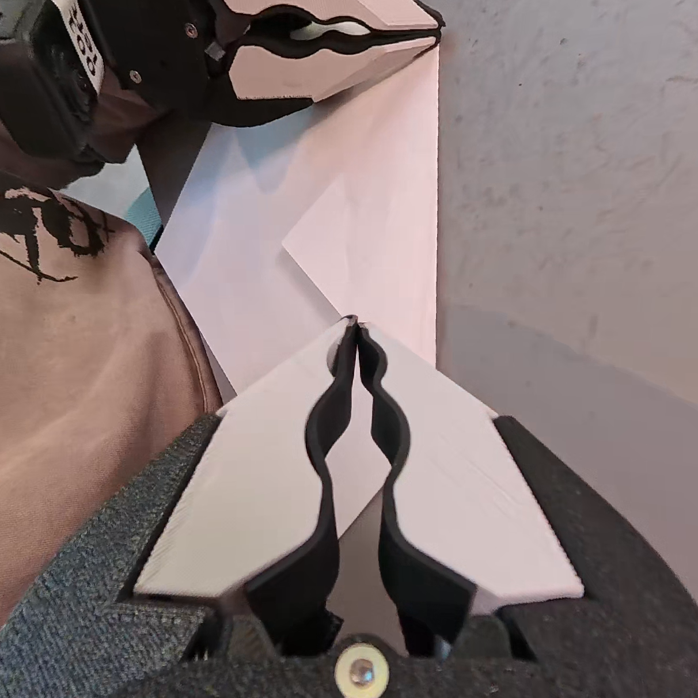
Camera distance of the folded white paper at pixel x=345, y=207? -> 24.2 centimetres
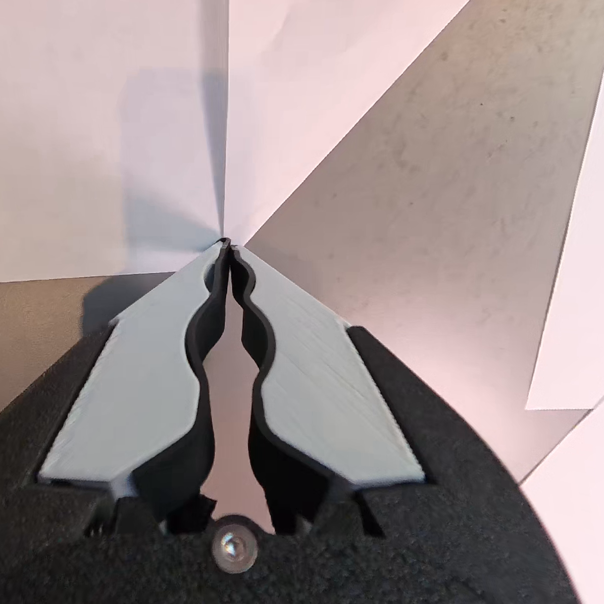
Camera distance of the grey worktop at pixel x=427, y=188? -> 18.5 centimetres
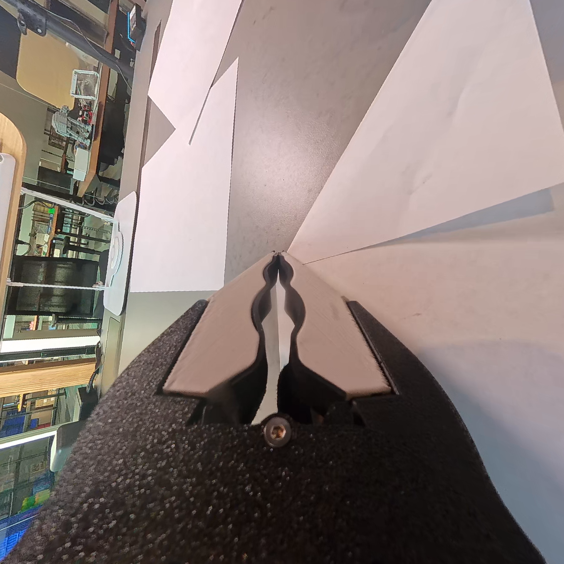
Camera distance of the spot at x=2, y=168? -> 32.1 centimetres
